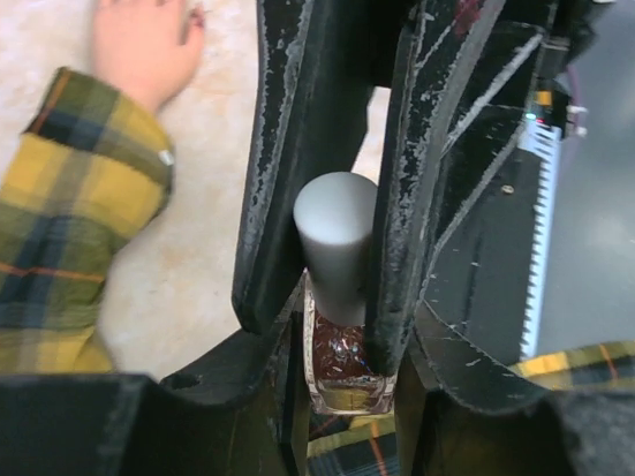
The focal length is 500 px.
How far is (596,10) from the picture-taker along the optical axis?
1.243ft

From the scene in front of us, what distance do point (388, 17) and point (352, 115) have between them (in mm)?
25

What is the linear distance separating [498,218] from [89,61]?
38.9 cm

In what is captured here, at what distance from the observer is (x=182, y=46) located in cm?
42.8

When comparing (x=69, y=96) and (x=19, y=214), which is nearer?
(x=19, y=214)

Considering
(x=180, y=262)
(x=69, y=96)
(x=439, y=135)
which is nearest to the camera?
(x=439, y=135)

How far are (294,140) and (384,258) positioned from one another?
24 mm

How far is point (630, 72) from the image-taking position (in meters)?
0.583

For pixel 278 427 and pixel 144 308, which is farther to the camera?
pixel 144 308

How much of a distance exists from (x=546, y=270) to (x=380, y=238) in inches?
16.86

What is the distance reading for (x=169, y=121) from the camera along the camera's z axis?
428 millimetres

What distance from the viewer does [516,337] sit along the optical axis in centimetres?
41.7

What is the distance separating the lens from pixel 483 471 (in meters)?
0.049

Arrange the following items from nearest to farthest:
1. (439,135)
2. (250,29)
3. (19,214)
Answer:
(439,135)
(19,214)
(250,29)

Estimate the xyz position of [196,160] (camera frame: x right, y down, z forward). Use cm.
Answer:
(-10.0, -6.5, 42.1)

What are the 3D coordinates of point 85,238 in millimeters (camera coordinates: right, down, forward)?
(-147, 0, 327)

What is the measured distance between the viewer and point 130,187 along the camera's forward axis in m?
0.348

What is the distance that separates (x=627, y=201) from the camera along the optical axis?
50.5 centimetres

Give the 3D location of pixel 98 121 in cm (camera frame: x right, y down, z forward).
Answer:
(-15.0, -8.0, 34.9)

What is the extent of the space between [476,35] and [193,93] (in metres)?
0.406

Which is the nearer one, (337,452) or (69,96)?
(337,452)

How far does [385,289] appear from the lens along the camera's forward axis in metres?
0.076

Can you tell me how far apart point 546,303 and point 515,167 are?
137mm
